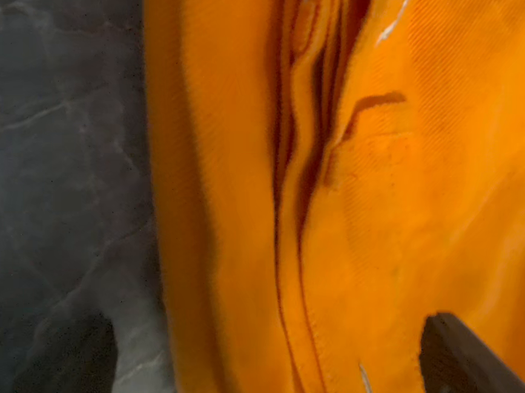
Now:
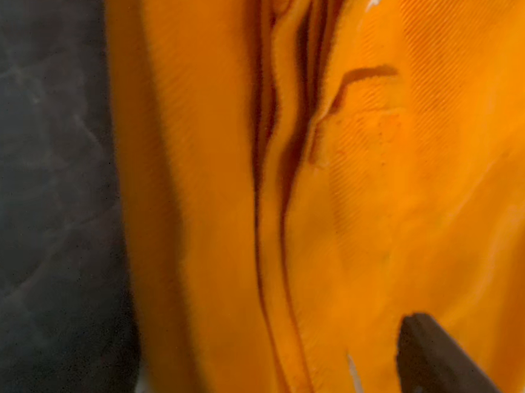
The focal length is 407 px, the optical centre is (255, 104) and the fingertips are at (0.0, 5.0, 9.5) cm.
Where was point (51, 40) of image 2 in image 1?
[95, 76]
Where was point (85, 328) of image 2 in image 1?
[122, 333]
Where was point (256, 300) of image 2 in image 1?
[276, 312]
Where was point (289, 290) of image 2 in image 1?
[306, 303]
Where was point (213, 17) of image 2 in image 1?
[240, 57]
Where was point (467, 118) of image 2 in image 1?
[472, 139]
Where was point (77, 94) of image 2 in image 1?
[117, 123]
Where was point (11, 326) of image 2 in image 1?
[59, 331]
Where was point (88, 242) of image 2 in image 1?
[125, 256]
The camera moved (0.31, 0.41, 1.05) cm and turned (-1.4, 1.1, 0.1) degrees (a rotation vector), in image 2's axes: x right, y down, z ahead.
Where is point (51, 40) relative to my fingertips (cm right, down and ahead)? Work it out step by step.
In image 1: (95, 76)
Lens distortion: small
Corrected for the turn = (95, 76) rotated by (1.4, -1.1, -0.1) degrees = (86, 66)
Disparity in x = 86 − 51 = 35 px
Pixels from centre = 86 − 255 = -169 px
Depth = (focal length × move right − pixels from centre × move ahead) ÷ disparity = (407 × 0.31 − (-169) × 1.05) ÷ 35 = (126.17 − (-177.45)) ÷ 35 = 303.62 ÷ 35 = 8.7 cm
Right of the camera = (x − centre x) × depth ÷ focal length = (51 − 255) × 8.7 ÷ 407 = -4.4 cm
Down from the camera = (y − centre y) × depth ÷ focal length = (40 − 104) × 8.7 ÷ 407 = -1.4 cm
Offset = (right, down, depth) − fingertips = (-4.4, -1.4, 8.7) − (0.0, 5.0, 9.5) = (-4.4, -6.4, -0.8) cm
Between the fingers? no
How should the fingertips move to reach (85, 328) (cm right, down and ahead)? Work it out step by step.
In image 1: (122, 333)
Lens distortion: small
Corrected for the turn = (122, 333) rotated by (1.4, -1.1, -0.1) degrees = (116, 322)
Disparity in x = 116 − 85 = 31 px
Pixels from centre = 116 − 255 = -139 px
Depth = (focal length × move right − pixels from centre × move ahead) ÷ disparity = (407 × 0.31 − (-139) × 1.05) ÷ 31 = (126.17 − (-145.95)) ÷ 31 = 272.12 ÷ 31 = 8.8 cm
Right of the camera ≈ -3.7 cm
Down from the camera ≈ 4.5 cm
Offset = (right, down, depth) − fingertips = (-3.7, 4.5, 8.8) − (0.0, 5.0, 9.5) = (-3.7, -0.5, -0.7) cm
Between the fingers? maybe
